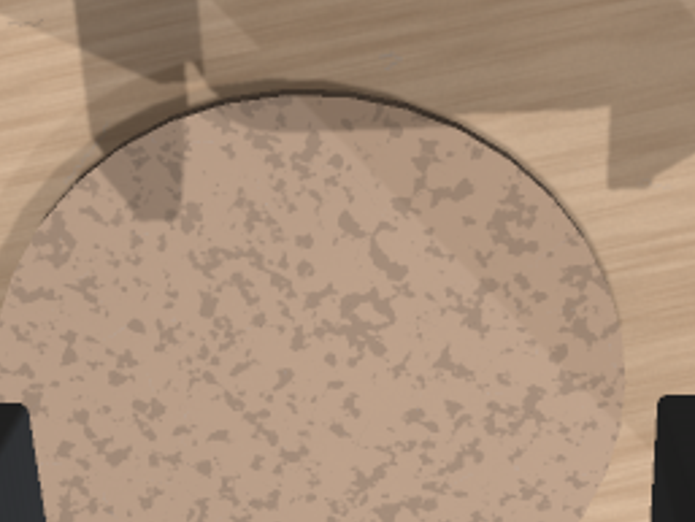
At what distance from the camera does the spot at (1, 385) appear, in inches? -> 8.3 inches
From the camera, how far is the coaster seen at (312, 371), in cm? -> 21.0 centimeters
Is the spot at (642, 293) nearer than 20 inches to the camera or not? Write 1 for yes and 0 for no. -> 1
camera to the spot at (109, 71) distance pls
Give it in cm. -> 19.5 centimeters
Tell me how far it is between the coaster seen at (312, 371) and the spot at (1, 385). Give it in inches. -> 2.0 inches
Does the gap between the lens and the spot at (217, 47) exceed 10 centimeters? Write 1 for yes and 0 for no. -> 1
